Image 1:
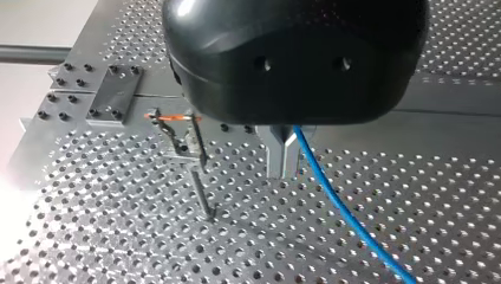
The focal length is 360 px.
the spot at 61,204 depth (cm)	39.9
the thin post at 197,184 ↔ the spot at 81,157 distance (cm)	19.1
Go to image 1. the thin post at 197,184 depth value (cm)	33.0
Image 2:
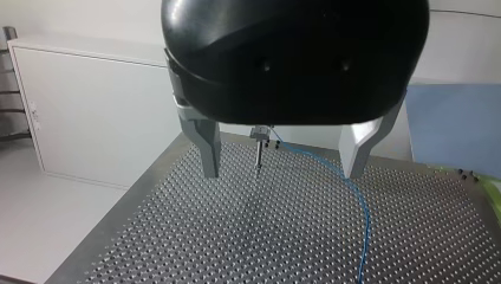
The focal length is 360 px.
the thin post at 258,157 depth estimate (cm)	90.1
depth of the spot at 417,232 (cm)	73.6
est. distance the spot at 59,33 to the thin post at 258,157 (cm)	143.3
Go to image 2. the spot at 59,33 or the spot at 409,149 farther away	spot at 59,33
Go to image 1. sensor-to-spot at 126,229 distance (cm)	38.0
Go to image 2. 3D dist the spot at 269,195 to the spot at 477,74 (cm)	111.5
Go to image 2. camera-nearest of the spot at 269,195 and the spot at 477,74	spot at 269,195
